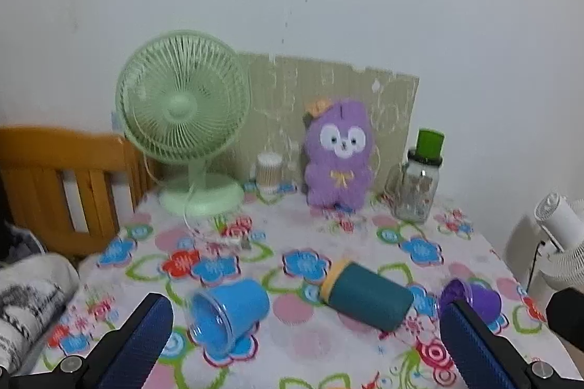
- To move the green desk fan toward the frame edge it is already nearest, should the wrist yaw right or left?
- right
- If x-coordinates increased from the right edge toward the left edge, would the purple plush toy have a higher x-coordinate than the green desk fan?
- no
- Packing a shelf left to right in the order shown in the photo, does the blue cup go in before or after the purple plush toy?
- before
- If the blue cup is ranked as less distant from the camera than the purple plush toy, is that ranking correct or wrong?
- correct
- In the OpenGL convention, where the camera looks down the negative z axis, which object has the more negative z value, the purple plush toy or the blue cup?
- the purple plush toy
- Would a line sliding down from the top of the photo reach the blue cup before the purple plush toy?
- no
